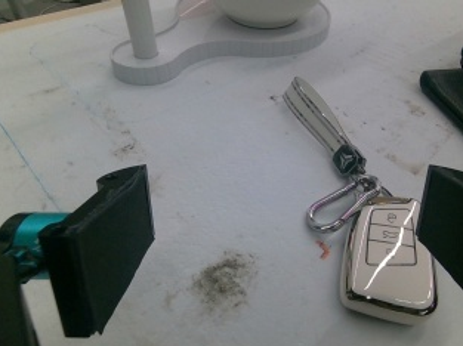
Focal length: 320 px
Tip to tip, the carabiner clip measures about 1.9 inches.
The camera sees the white key fob at a depth of 5.8 inches.
Straight-line distance, the carabiner clip seen at (366, 185) to the white key fob seen at (388, 269): 2.0 inches.
